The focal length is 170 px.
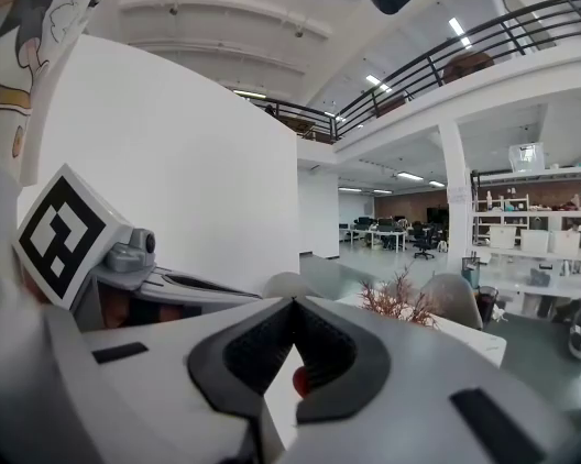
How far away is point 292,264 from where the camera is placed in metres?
1.62

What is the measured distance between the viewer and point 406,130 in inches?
77.11

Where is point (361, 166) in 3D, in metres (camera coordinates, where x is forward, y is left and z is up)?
(4.101, -1.941, 1.770)

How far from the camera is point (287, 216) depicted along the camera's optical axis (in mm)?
1567

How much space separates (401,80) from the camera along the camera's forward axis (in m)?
1.93

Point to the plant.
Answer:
(398, 298)

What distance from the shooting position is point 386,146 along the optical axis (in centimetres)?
250.9

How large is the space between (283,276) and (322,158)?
3.38m

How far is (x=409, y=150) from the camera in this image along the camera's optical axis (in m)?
2.88

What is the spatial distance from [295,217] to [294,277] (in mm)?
744

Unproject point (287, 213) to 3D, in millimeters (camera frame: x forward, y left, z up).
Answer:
(1565, 26, 173)

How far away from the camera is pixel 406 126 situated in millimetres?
1942

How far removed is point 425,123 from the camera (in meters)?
1.66
